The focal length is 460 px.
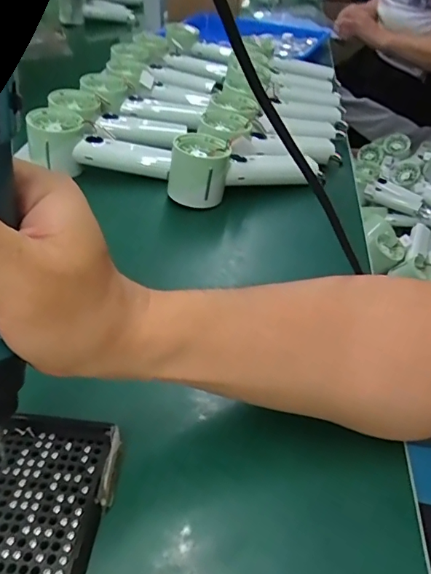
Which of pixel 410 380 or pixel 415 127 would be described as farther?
pixel 415 127

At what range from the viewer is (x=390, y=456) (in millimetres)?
289

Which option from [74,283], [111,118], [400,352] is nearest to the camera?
[74,283]

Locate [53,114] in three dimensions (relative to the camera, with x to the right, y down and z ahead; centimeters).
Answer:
(-19.1, -20.4, 53.8)

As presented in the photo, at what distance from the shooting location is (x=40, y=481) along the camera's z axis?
260mm

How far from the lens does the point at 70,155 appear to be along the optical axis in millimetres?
528

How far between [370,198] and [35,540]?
3.242 feet

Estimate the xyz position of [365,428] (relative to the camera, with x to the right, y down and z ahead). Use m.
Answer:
(0.094, 0.089, 0.286)

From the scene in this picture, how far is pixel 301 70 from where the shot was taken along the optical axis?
0.788 m

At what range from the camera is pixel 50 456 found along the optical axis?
0.271m

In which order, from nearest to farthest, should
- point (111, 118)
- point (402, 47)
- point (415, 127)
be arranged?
point (111, 118) → point (402, 47) → point (415, 127)

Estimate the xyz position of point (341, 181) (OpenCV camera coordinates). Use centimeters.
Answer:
(15.4, -12.9, 55.7)

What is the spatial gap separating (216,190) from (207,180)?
0.87 inches

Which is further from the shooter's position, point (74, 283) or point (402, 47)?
point (402, 47)

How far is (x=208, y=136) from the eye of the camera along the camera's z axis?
1.684ft

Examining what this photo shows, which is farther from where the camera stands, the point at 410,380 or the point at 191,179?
the point at 191,179

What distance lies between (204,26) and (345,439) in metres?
1.124

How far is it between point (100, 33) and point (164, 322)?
50.36 inches

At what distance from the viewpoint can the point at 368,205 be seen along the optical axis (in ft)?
3.502

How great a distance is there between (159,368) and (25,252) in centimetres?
9.0

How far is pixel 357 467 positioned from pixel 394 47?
121.3cm

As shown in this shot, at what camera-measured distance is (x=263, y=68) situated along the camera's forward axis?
720 mm

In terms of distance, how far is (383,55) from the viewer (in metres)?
1.291
